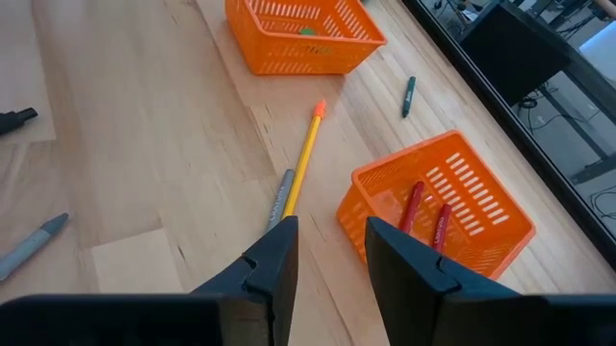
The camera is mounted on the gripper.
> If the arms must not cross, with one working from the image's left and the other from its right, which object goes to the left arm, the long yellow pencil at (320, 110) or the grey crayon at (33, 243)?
the grey crayon
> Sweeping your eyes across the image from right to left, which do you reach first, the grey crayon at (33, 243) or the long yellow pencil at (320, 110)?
the long yellow pencil
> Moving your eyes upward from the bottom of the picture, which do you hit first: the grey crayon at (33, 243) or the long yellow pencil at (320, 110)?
the grey crayon
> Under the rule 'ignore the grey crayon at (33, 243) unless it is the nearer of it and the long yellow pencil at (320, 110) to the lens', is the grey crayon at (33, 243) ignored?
no
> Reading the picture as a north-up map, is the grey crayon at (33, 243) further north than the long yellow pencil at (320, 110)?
no
